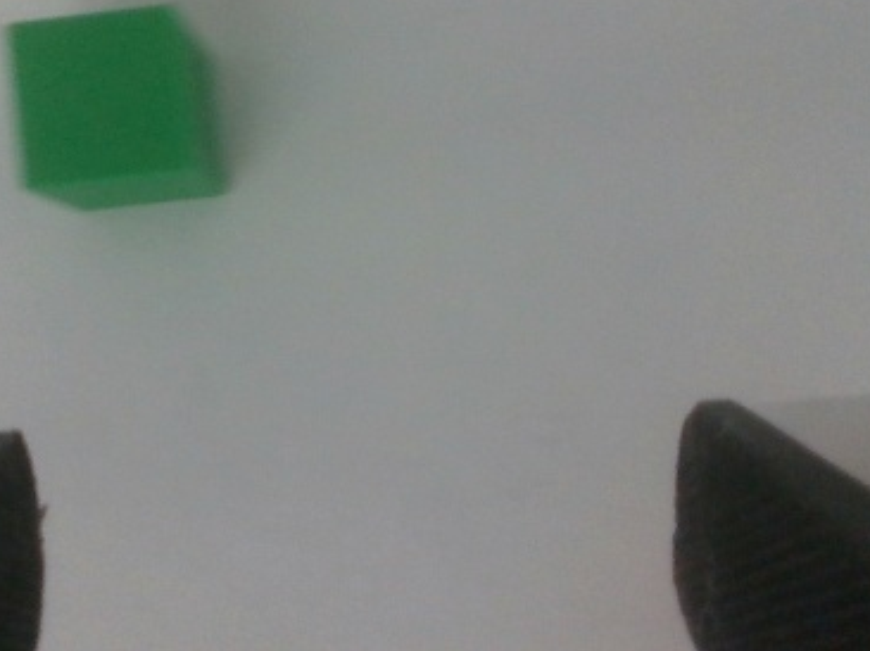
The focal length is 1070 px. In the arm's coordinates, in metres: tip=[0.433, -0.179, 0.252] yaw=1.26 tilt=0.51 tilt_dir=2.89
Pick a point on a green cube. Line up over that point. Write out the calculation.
Green cube: at (110, 67)
Where the gripper would land: (374, 430)
Offset right in the picture ≈ -0.065 m
Offset up in the picture ≈ 0.097 m
Picture right, in the arm's axes = (cos(yaw), sin(yaw)) = (cos(1.26), sin(1.26)) = (0.306, 0.952)
Picture up, in the arm's axes = (-sin(yaw), cos(yaw)) = (-0.952, 0.306)
Move = offset right * picture right + offset up * picture up = -0.065 * (0.306, 0.952) + 0.097 * (-0.952, 0.306) = (-0.112, -0.032) m
Goal = tip + move = (0.433, -0.179) + (-0.112, -0.032) = (0.321, -0.211) m
Distance to move = sqrt((-0.112)^2 + (-0.032)^2) = 0.116 m
Lined up before the move (within 0.02 m)? 0.116 >= 0.02, so no
